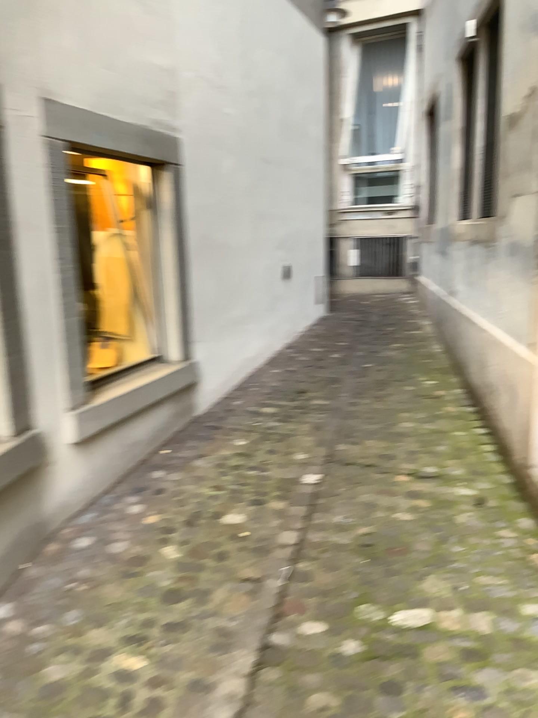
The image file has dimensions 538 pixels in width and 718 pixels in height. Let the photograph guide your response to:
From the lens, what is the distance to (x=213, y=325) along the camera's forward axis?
424 centimetres

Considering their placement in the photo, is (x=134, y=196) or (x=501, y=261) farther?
(x=134, y=196)

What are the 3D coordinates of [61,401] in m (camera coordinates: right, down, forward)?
(-0.91, 0.22, 2.65)

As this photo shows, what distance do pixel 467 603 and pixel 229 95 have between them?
362 cm

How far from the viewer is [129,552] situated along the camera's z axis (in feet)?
7.93

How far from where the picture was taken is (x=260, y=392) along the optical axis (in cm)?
423

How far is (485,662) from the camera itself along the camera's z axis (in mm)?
1837

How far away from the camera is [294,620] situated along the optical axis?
80.4 inches

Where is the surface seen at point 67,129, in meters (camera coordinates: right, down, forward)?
(-0.88, -0.97, 2.61)

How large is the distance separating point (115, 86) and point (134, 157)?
1.25 ft

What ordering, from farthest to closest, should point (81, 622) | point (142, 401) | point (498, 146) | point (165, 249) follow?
point (165, 249) > point (142, 401) > point (498, 146) > point (81, 622)

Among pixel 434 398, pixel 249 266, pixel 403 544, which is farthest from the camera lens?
pixel 249 266

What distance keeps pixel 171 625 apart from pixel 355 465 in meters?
1.40

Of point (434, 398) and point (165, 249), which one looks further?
point (434, 398)

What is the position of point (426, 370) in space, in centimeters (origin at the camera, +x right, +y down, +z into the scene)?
(123, 15, 465)

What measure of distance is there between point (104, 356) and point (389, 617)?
228 centimetres

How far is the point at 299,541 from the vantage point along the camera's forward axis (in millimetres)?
2488

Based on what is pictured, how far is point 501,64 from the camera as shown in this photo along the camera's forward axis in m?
2.90

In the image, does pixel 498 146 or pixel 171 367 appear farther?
pixel 171 367

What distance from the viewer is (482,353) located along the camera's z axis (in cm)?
325

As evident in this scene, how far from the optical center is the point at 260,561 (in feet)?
7.75

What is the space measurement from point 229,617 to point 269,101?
4121 millimetres

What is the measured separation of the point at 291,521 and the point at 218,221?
2.39 metres
